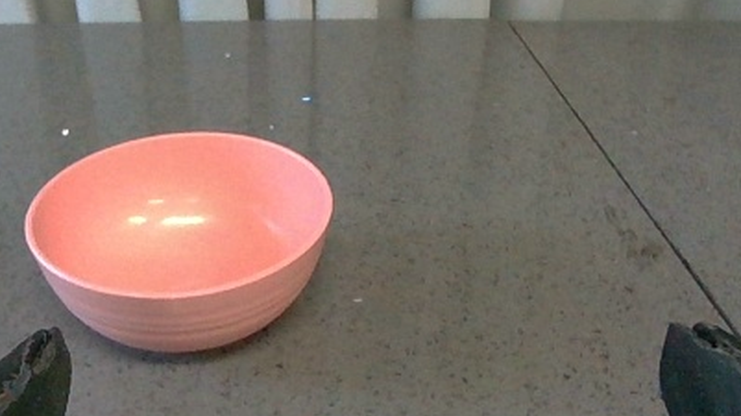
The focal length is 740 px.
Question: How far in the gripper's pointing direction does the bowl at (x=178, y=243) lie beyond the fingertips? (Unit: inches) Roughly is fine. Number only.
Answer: 9

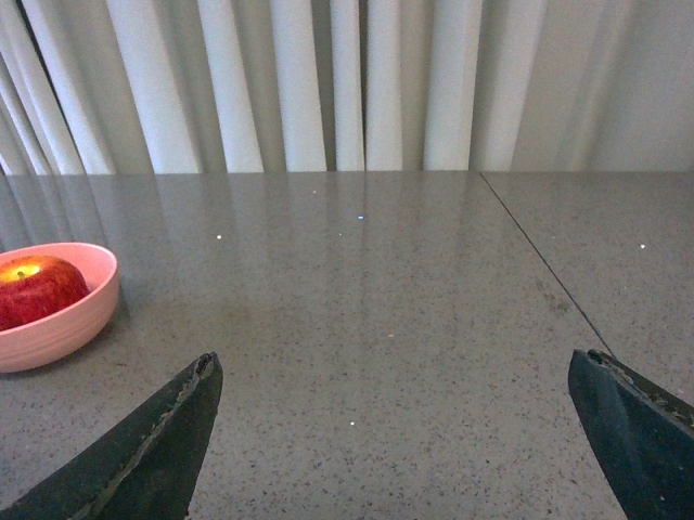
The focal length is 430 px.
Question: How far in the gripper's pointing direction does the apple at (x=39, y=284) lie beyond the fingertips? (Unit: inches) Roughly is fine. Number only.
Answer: 7

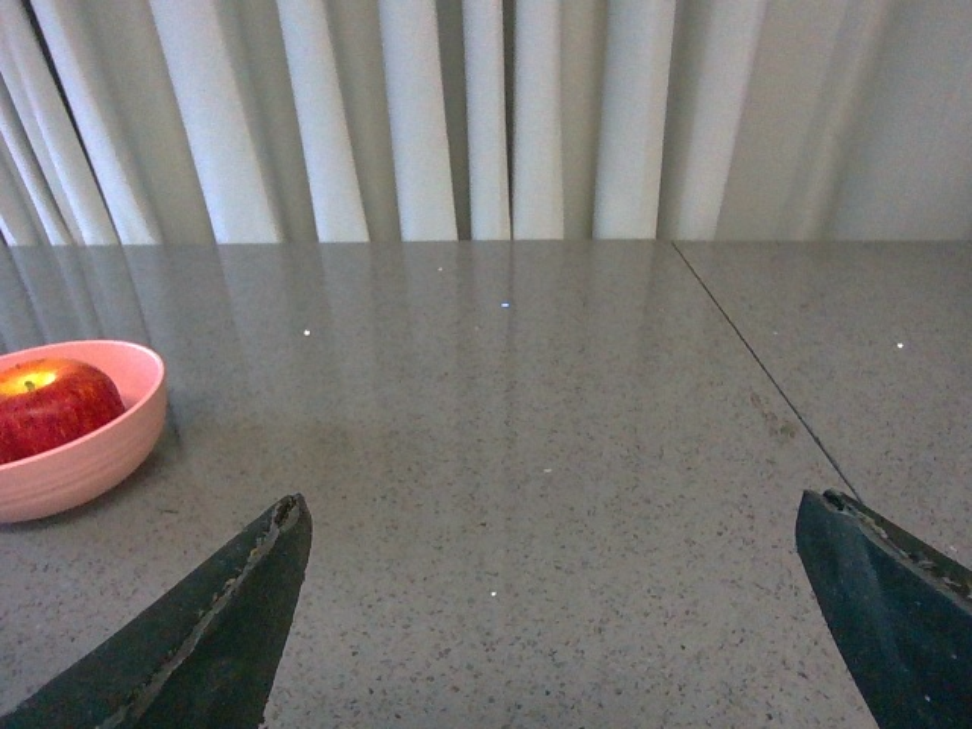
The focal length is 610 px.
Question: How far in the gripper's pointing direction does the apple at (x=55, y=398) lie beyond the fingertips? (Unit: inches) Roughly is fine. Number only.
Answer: 7

